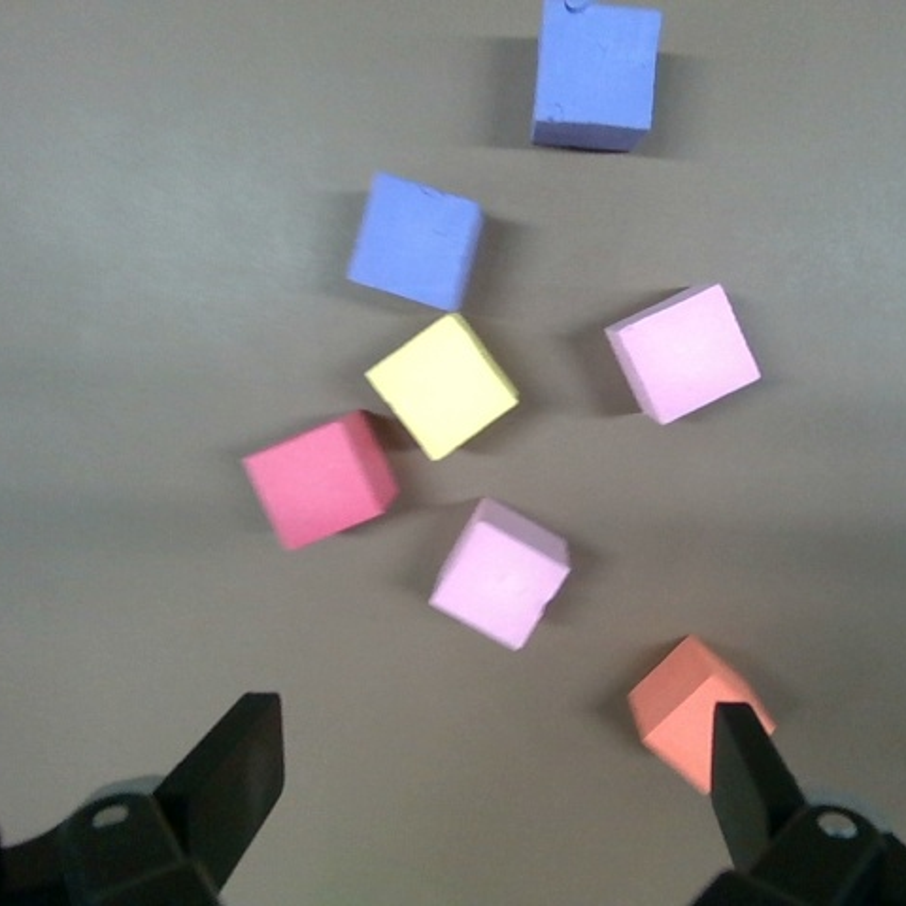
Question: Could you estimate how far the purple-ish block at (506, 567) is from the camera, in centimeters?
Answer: around 43.4cm

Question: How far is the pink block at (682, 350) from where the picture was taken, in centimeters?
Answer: around 40.8cm

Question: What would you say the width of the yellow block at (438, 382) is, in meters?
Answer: around 0.062m

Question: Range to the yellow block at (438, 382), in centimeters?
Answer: around 41.1cm

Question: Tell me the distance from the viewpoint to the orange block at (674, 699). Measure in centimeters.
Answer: around 46.5cm

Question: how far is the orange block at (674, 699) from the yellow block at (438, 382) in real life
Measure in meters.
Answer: around 0.248m

